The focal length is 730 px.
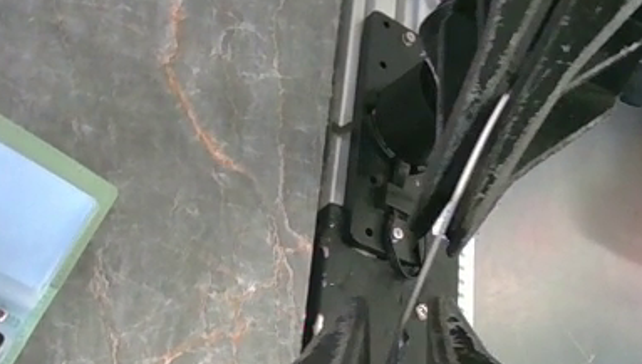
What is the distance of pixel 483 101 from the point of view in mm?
141

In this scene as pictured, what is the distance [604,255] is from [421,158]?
0.809 ft

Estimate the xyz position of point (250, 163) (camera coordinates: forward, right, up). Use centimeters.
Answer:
(45.6, -4.2, 1.1)

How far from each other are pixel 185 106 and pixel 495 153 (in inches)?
12.91

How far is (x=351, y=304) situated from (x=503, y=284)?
0.148 meters

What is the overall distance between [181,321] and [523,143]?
286 mm

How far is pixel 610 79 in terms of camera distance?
0.596ft

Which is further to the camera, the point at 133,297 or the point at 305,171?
the point at 305,171

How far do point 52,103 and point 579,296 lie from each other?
42.8 centimetres

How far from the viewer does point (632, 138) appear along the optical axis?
0.741m

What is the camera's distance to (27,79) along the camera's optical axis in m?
0.397

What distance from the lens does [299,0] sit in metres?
0.537

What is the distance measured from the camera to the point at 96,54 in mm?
425

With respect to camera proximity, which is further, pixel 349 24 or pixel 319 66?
pixel 349 24

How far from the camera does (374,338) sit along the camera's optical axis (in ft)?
1.500

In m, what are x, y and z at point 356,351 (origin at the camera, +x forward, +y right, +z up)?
(0.109, 0.005, -0.026)

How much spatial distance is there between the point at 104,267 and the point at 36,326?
0.146 feet

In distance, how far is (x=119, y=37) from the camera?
438 millimetres

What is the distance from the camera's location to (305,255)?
453 millimetres

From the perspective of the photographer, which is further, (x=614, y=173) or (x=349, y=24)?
(x=614, y=173)

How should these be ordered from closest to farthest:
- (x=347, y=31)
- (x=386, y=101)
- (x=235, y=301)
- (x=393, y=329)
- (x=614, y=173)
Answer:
(x=235, y=301)
(x=393, y=329)
(x=386, y=101)
(x=347, y=31)
(x=614, y=173)

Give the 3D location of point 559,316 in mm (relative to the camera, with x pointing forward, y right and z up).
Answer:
(567, 193, -109)

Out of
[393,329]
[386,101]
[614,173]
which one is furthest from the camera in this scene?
[614,173]
